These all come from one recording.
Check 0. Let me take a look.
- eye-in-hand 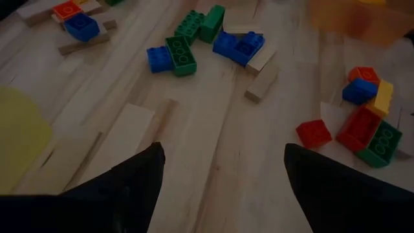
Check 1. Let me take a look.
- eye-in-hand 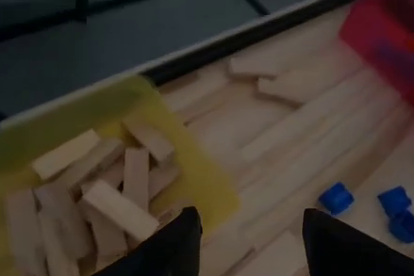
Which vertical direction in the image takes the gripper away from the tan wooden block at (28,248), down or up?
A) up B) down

A

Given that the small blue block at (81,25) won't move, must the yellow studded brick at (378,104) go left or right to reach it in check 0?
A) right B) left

B

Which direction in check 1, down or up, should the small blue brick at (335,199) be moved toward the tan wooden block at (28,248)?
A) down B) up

A

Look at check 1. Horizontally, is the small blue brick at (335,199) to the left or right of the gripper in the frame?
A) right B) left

A

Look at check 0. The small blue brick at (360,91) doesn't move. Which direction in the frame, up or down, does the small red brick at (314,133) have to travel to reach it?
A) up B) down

A

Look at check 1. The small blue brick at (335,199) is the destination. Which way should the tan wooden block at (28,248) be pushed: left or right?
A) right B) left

A

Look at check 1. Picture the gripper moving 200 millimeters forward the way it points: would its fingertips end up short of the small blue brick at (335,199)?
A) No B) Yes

B

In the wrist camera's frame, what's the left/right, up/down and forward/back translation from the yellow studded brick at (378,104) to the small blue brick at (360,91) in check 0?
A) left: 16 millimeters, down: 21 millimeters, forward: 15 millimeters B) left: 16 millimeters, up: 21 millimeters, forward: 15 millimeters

B

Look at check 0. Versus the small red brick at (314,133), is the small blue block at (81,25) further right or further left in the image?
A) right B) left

B

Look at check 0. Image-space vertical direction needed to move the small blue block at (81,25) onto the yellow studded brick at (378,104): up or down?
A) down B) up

A

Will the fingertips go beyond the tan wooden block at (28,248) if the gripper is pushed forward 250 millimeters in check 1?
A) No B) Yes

B

